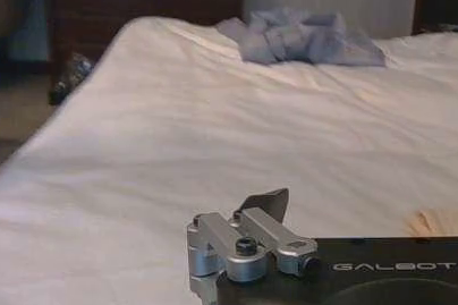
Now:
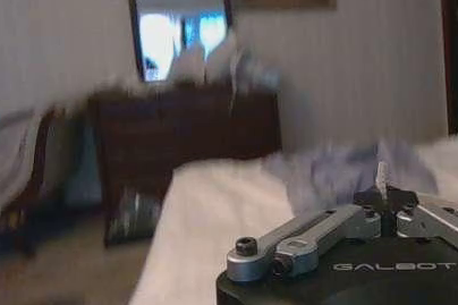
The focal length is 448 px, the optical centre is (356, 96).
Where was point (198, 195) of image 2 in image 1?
[149, 36]
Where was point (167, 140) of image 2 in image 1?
[123, 5]
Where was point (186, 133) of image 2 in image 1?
[144, 2]
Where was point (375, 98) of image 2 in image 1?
[343, 3]
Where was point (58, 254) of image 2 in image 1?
out of view
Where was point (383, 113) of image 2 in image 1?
[348, 20]
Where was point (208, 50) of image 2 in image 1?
out of view
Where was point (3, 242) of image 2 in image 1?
out of view
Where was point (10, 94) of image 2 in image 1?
out of view
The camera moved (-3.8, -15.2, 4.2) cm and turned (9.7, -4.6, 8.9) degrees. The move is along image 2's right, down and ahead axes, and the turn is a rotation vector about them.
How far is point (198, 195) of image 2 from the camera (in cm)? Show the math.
In image 1: (149, 36)
Lens distortion: small
Without the rotation = (149, 36) rotated by (-9.7, 4.6, -8.9) degrees = (191, 141)
Disparity in y = 141 - 195 = -54 px
Pixels from centre = 141 - 96 = 45 px
Depth = (focal length * move down - pixels from centre * move ahead) / disparity = (448 * (-15.2) - 45 * 4.2) / (-54) = (-6809.6 - 189) / (-54) = -6998.6 / (-54) = 129.6 cm
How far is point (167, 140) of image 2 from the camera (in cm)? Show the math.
In image 1: (123, 5)
Lens distortion: small
Without the rotation = (123, 5) rotated by (-9.7, 4.6, -8.9) degrees = (165, 116)
Disparity in y = 116 - 140 = -24 px
Pixels from centre = 116 - 96 = 20 px
Depth = (focal length * move down - pixels from centre * move ahead) / disparity = (448 * (-15.2) - 20 * 4.2) / (-24) = (-6809.6 - 84) / (-24) = -6893.6 / (-24) = 287.2 cm
